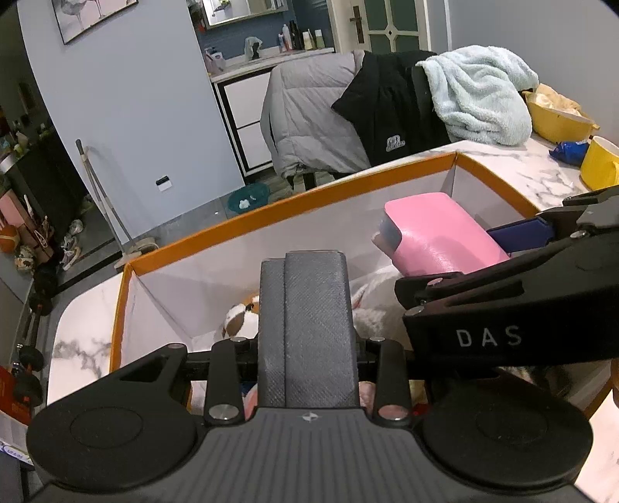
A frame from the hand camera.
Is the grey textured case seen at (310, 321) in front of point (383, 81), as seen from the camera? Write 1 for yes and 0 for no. 1
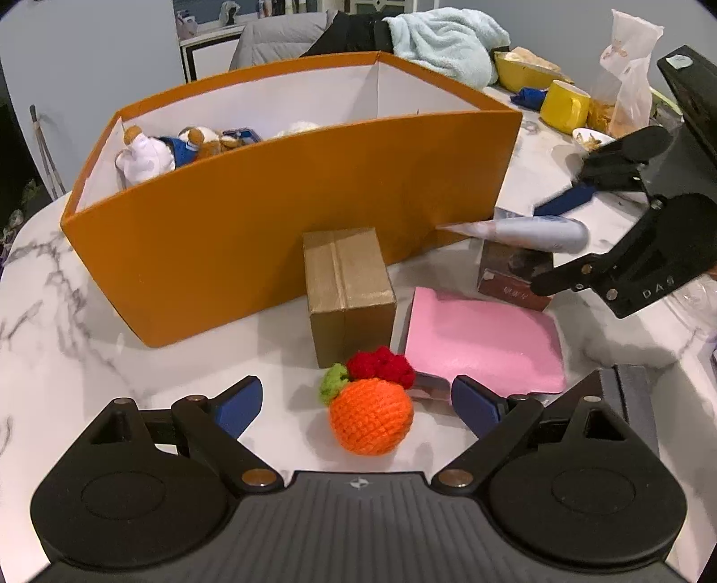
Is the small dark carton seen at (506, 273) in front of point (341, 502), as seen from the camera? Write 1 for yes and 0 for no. 0
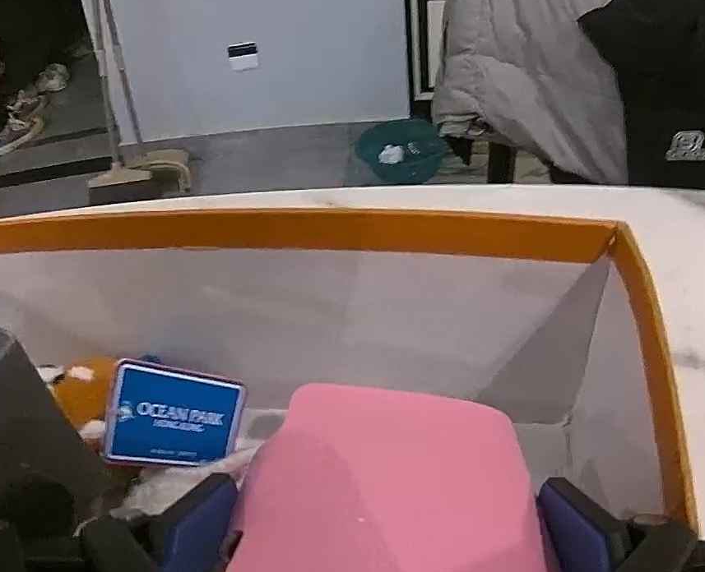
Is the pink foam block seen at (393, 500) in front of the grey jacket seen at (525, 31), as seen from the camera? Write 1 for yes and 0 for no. 1
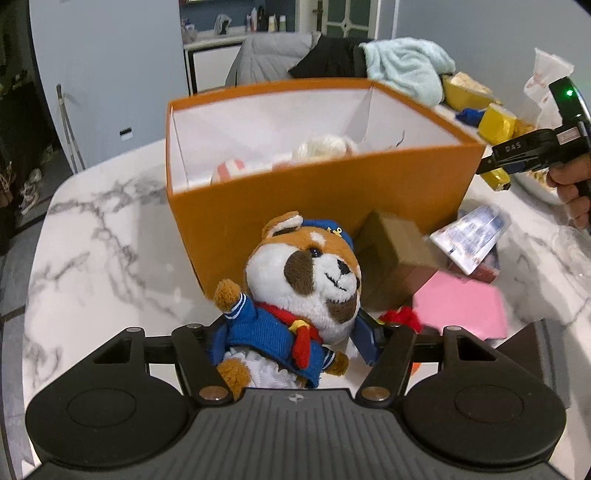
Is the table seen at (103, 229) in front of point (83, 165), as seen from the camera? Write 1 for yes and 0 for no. 1
